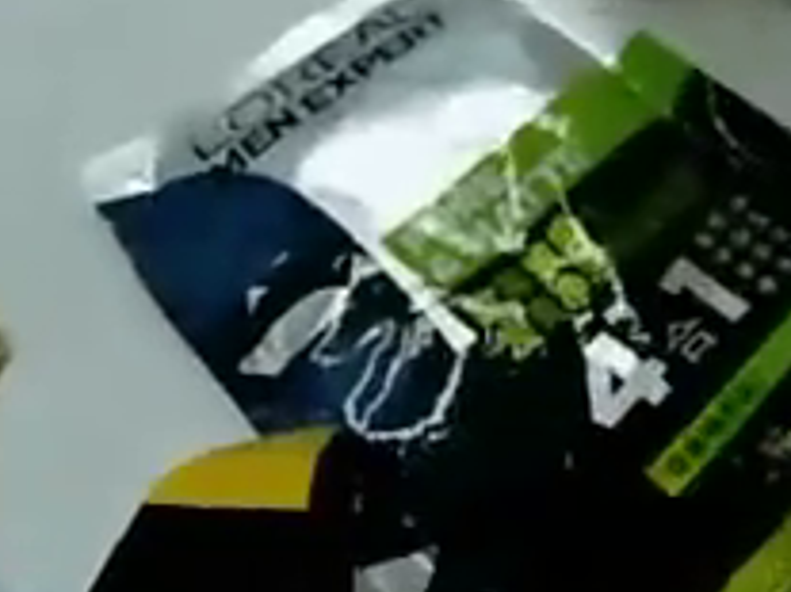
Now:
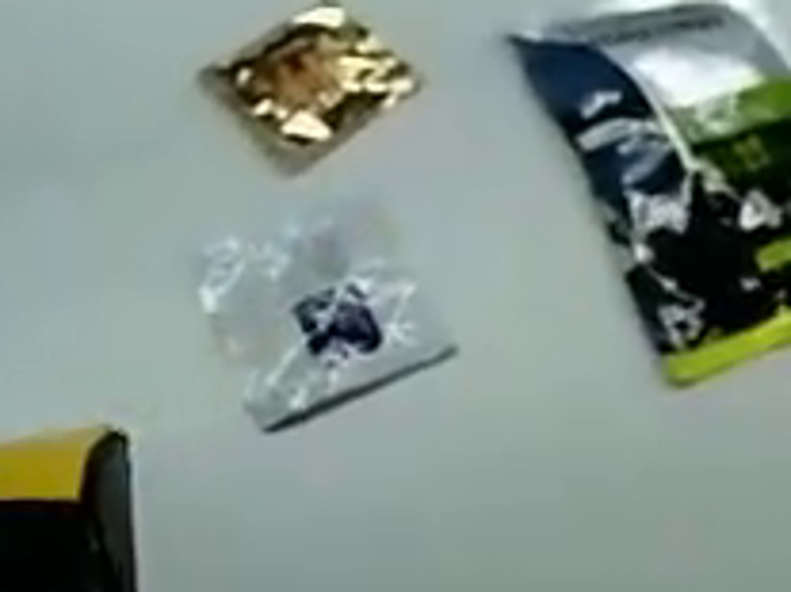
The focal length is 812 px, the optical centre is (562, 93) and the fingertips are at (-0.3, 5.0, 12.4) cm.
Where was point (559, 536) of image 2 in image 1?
out of view
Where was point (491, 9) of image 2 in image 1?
[86, 163]
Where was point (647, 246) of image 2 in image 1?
[427, 544]
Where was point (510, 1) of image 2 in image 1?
[111, 137]
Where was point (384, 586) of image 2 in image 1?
out of view
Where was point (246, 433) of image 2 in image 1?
out of view
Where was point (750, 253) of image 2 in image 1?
[636, 475]
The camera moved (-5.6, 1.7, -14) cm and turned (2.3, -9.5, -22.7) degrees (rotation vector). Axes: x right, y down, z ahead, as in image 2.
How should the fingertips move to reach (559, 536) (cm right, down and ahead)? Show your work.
In image 1: out of view, so can't triangulate
Depth by eye ≈ 19.0 cm
Right of the camera ≈ -0.1 cm
Down from the camera ≈ 11.6 cm
Offset = (right, down, depth) − fingertips = (-0.1, 11.6, 19.0) − (-0.3, 5.0, 12.4) = (0.2, 6.6, 6.6) cm
Would the fingertips close on that exact spot? no
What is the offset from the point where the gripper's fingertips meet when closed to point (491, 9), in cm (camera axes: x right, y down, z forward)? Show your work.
In image 1: (86, 163)
Lens distortion: too large to triangulate
Depth by eye ≈ 32.5 cm
Right of the camera = (x − centre x) × depth / focal length = (491 − 562) × 32.5 / 812 = -2.8 cm
Down from the camera = (y − centre y) × depth / focal length = (9 − 93) × 32.5 / 812 = -3.4 cm
Offset = (right, down, depth) − fingertips = (-2.8, -3.4, 32.5) − (-0.3, 5.0, 12.4) = (-2.5, -8.4, 20.1) cm
Would the fingertips close on that exact spot? no
